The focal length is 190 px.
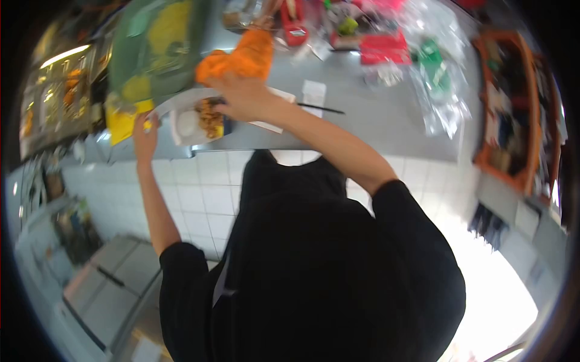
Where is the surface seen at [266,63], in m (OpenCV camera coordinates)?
(-0.066, -0.348, 0.440)

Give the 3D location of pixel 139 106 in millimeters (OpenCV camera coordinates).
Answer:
(-575, -305, 485)

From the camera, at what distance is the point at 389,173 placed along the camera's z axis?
307 mm

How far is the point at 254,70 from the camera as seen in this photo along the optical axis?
1.416 feet

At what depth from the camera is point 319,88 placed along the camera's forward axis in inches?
17.94

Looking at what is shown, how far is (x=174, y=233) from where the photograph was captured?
0.375 m

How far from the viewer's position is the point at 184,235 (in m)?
1.719

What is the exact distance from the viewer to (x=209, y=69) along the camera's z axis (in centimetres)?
39.9

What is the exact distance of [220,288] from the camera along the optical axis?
218 millimetres

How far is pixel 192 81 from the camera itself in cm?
42.7

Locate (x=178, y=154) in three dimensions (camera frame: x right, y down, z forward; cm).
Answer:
(-106.4, -29.9, 153.4)

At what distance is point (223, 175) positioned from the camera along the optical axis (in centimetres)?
151.4

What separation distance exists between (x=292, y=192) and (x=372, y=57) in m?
0.473
